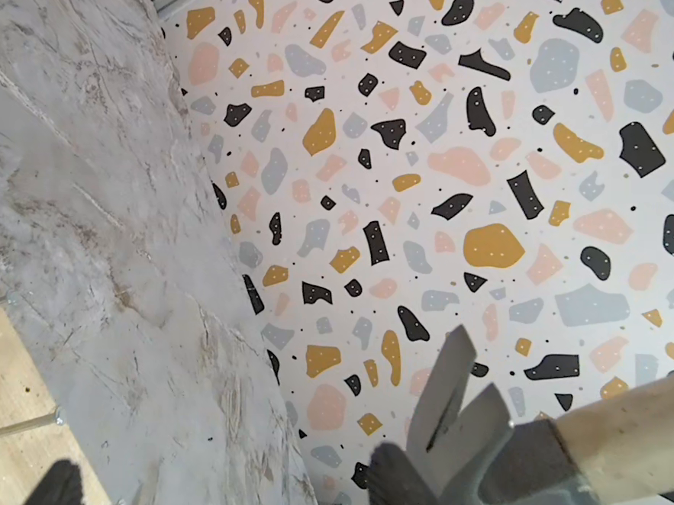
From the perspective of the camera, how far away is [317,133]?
70.6cm

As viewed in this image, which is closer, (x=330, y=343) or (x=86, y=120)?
(x=86, y=120)

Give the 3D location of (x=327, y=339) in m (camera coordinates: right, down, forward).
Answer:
(-0.023, 0.108, 0.730)

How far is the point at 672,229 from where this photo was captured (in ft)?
2.249

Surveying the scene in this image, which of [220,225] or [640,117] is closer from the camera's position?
[220,225]

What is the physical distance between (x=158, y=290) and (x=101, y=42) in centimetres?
25.2

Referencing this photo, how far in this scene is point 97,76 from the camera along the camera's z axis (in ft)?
1.476

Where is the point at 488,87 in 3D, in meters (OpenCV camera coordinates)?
(0.176, -0.194, 0.685)

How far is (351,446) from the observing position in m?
0.740

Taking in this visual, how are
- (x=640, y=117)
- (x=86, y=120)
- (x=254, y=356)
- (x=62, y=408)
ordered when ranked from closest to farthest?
1. (x=62, y=408)
2. (x=86, y=120)
3. (x=254, y=356)
4. (x=640, y=117)

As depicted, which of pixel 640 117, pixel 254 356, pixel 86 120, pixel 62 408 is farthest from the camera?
pixel 640 117

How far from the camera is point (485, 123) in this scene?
690 mm

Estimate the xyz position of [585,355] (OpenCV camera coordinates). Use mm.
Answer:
(271, 105, 706)

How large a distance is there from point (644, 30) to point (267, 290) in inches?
20.85

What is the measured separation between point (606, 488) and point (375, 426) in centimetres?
58.5

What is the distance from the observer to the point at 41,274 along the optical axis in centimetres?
31.3

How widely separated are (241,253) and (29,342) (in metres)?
0.445

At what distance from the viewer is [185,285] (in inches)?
19.77

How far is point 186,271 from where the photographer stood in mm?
515

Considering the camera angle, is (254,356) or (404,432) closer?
(254,356)

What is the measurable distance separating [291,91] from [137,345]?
0.425 metres

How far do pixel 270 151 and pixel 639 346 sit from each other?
1.563 ft

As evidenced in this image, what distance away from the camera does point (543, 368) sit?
28.01 inches
